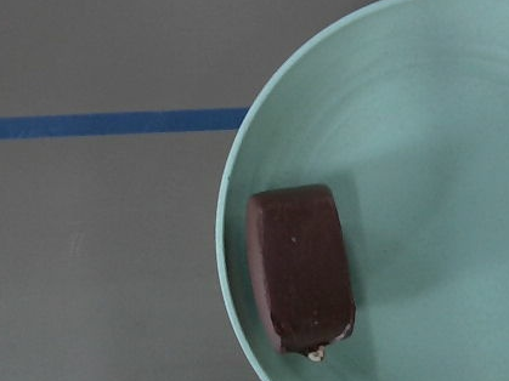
[request] In a top-bottom mirrored copy of this photo, which side shows the pale green plate at (495, 232), left or right?
[reply] right
[request] If the pale green plate at (495, 232) were shoved to the right across the picture, would it head toward the edge or the middle?
[reply] the edge
